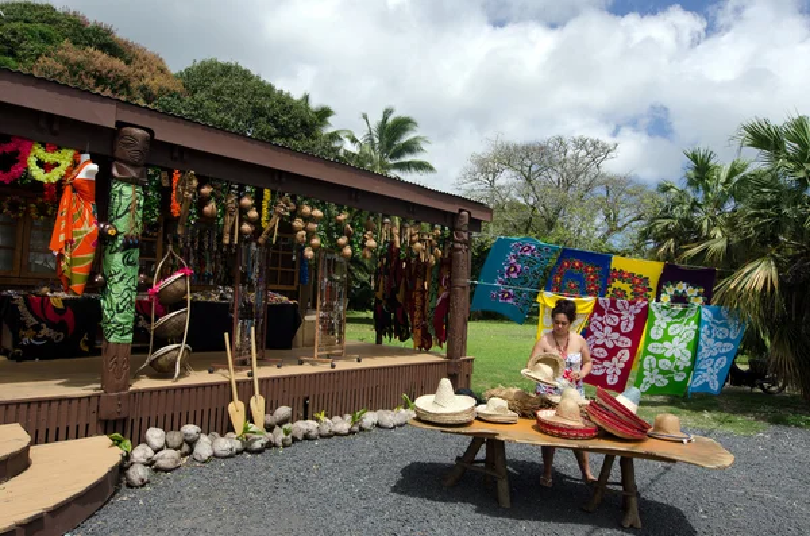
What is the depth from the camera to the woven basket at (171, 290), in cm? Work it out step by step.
Opposite edges: (174, 272), (174, 304)
Physical span parallel to the image plane ≈ 30.4 cm
Span in pixels = 304 − 272 = 32 px
Focal length ≈ 580 px
Distance = focal length × physical span ÷ span in pixels = 580 × 30.4 ÷ 32 = 551.0 cm
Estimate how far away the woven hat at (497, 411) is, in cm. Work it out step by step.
Opposite edges: (475, 411), (518, 415)
Physical span parallel to the image plane ≈ 30.7 cm
Span in pixels = √((518 − 475)² + (415 − 411)²) = 43 px
Distance = focal length × physical span ÷ span in pixels = 580 × 30.7 ÷ 43 = 414.1 cm
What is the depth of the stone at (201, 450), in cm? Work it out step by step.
Opposite edges: (202, 434), (202, 462)
Physical span parallel to the image plane ≈ 23.7 cm
Span in pixels = 462 − 434 = 28 px
Distance = focal length × physical span ÷ span in pixels = 580 × 23.7 ÷ 28 = 490.9 cm
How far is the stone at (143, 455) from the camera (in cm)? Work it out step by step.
Opposite edges: (130, 453), (154, 453)
Physical span parallel to the image plane ≈ 18.9 cm
Span in pixels = 154 − 130 = 24 px
Distance = focal length × physical span ÷ span in pixels = 580 × 18.9 ÷ 24 = 456.8 cm
